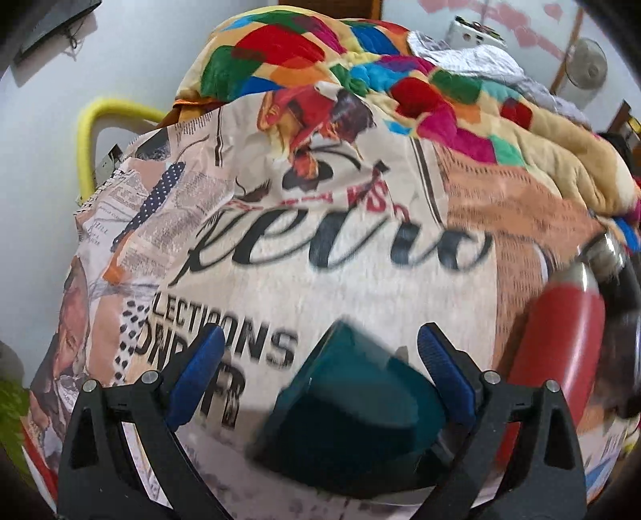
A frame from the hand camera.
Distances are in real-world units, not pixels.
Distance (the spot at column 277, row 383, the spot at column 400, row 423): 70 mm
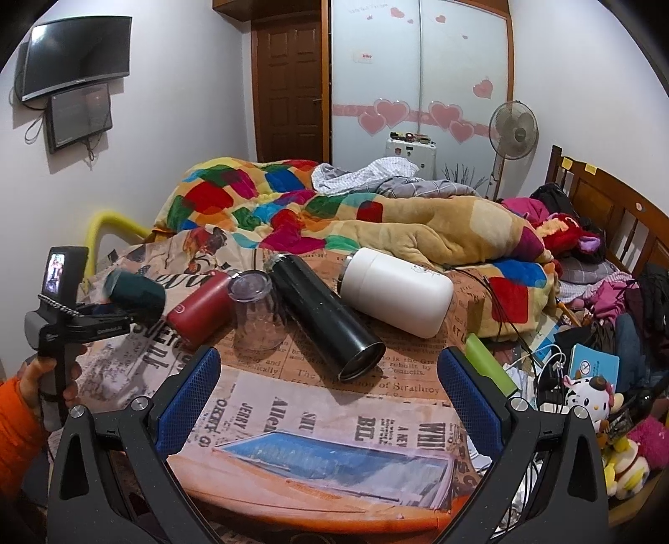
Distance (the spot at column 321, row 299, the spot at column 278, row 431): 155 mm
